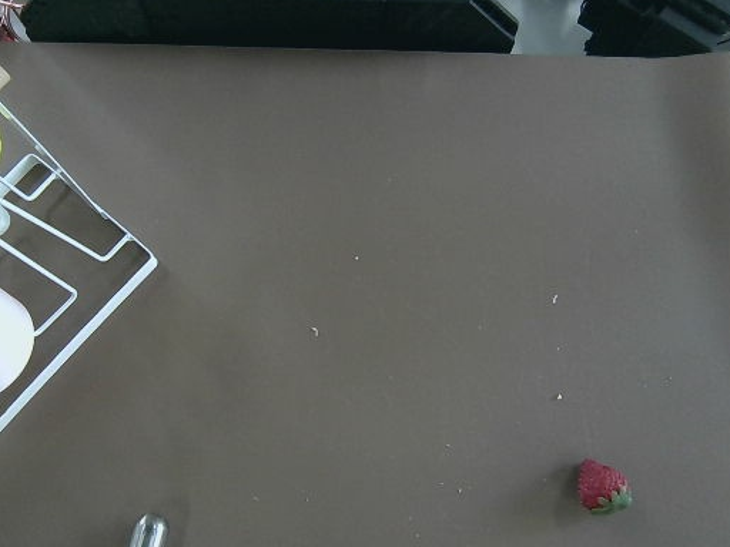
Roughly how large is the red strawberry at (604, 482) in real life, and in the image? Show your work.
Real size ≈ 3.1 cm
Endpoints: (604, 465), (604, 513)
Size in the image = 513 - 465 = 48 px
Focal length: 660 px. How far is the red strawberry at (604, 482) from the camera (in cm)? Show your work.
Depth = focal length * real size / size in the image = 660 * 3.1 / 48 = 42.6 cm
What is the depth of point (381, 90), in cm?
52.7
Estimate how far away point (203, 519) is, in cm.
45.1
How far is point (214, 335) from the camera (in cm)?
48.2
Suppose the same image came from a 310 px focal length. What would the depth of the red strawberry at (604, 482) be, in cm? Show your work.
Depth = focal length * real size / size in the image = 310 * 3.1 / 48 = 20.0 cm
